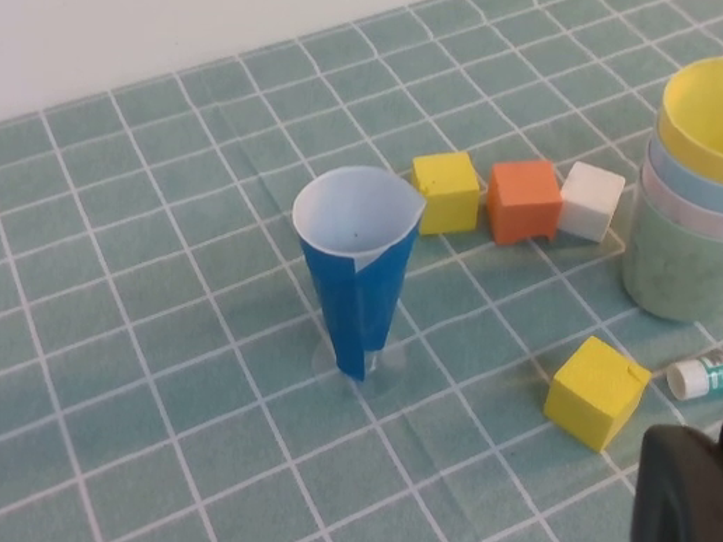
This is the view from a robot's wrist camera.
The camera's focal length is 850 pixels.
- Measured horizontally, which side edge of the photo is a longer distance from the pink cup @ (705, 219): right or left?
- Left
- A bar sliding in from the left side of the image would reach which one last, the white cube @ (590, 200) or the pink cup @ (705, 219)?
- The pink cup
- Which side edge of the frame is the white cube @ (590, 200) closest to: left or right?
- Right
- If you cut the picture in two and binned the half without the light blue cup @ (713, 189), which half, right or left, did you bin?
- Left
